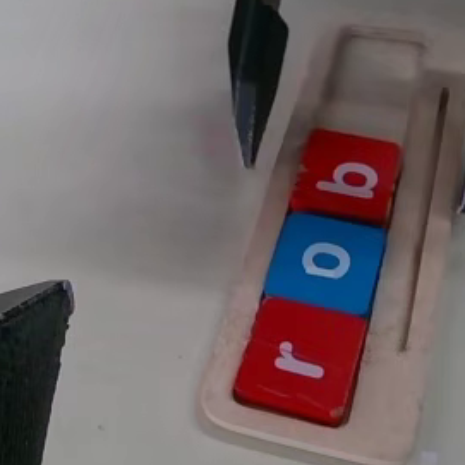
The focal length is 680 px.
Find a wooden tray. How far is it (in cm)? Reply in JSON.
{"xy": [373, 84], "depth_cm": 24.3}
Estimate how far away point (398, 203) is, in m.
0.215
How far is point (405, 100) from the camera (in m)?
0.238
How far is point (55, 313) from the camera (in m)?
0.096
